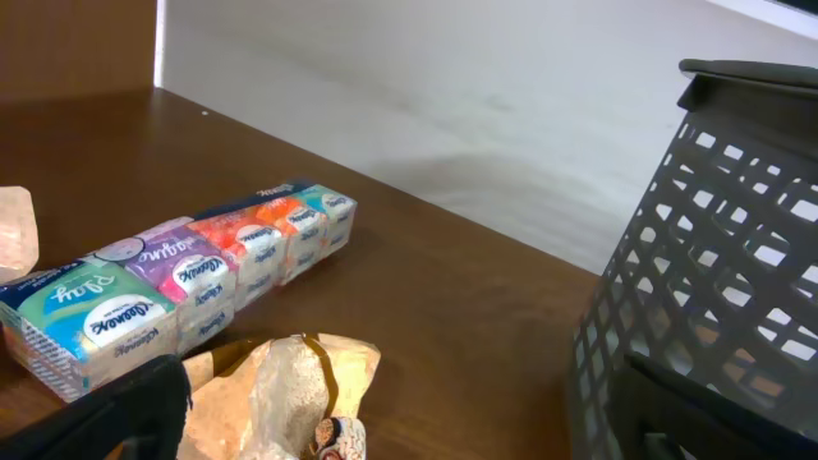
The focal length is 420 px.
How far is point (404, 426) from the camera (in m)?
0.291
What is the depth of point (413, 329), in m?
0.382
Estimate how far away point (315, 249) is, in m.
0.379
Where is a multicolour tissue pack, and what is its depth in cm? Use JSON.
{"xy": [132, 306], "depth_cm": 22.6}
